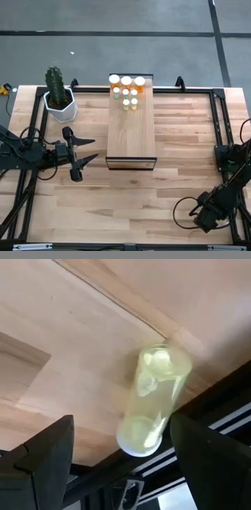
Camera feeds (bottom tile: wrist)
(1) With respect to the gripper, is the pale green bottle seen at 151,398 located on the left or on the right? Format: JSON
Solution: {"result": "right"}
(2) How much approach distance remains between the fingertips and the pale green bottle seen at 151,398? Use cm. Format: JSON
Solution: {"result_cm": 0.8}
